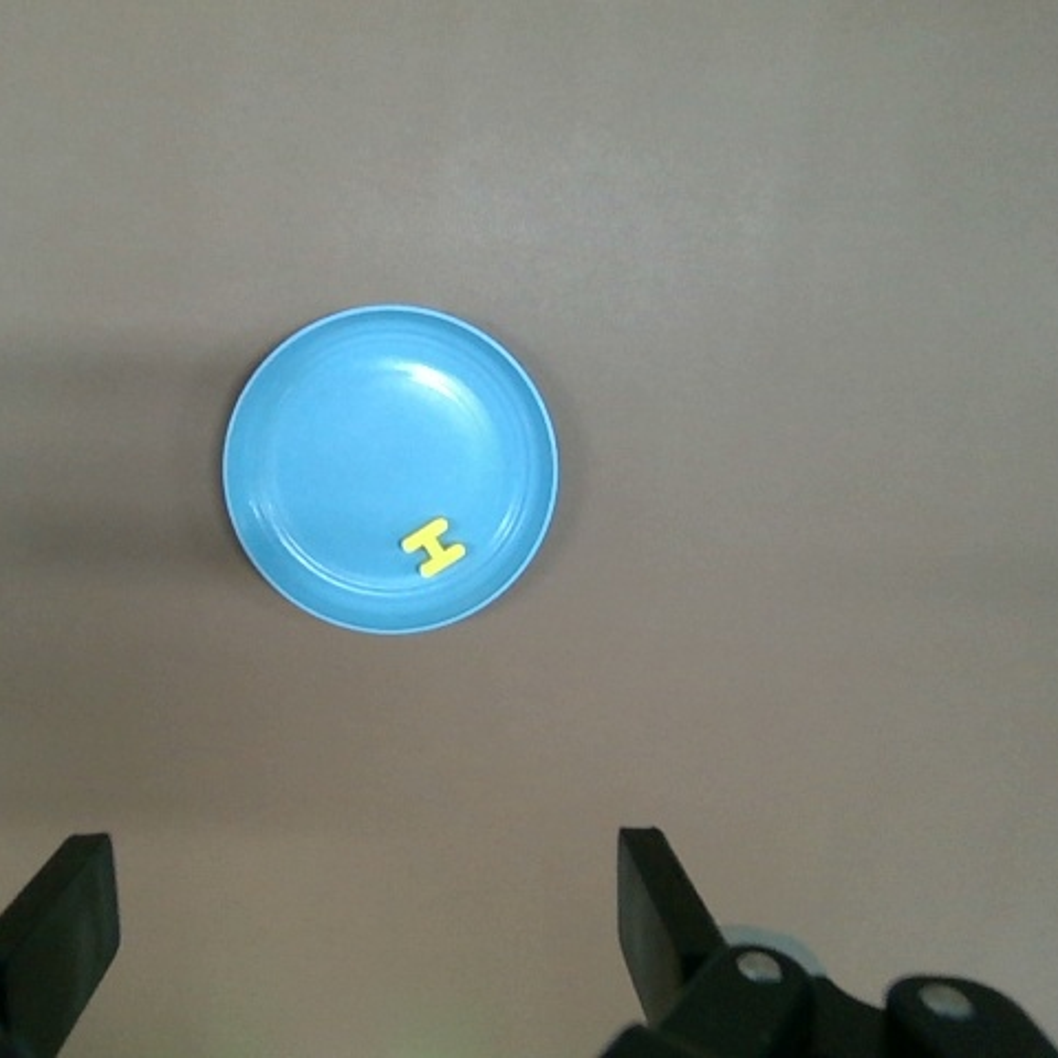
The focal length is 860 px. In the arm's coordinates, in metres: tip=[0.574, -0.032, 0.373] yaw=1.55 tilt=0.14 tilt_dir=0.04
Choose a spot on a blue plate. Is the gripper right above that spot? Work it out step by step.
Blue plate: at (389, 441)
Where the gripper would land: (395, 475)
Offset right in the picture: about -0.004 m
Offset up in the picture: about 0.021 m
Picture right, in the arm's axes = (cos(yaw), sin(yaw)) = (cos(1.55), sin(1.55)) = (0.021, 1.000)
Picture up, in the arm's axes = (-sin(yaw), cos(yaw)) = (-1.000, 0.021)
Move = offset right * picture right + offset up * picture up = -0.004 * (0.021, 1.000) + 0.021 * (-1.000, 0.021) = (-0.021, -0.004) m
New position = tip + move = (0.574, -0.032) + (-0.021, -0.004) = (0.553, -0.036) m
Length of the move = sqrt((-0.021)^2 + (-0.004)^2) = 0.021 m
Lined up (within 0.02 m)? 0.021 >= 0.02, so no
